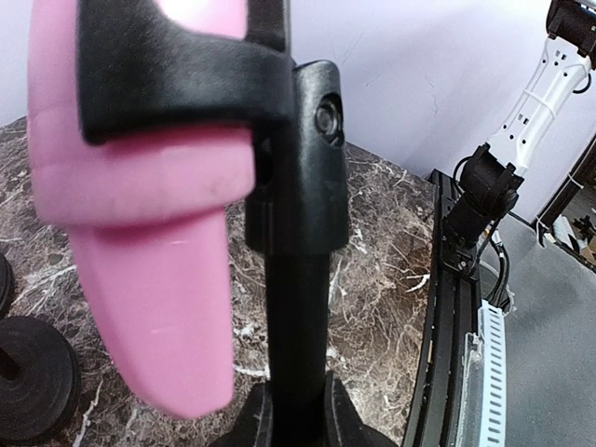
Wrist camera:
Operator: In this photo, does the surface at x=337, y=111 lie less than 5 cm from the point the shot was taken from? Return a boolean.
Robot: false
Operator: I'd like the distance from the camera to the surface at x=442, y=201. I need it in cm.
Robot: 52.7
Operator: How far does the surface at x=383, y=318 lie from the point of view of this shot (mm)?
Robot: 318
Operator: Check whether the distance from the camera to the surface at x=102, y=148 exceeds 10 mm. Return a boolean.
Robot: true
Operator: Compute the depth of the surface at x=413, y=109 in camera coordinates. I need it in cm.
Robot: 59.0
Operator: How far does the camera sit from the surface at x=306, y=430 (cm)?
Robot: 7.8
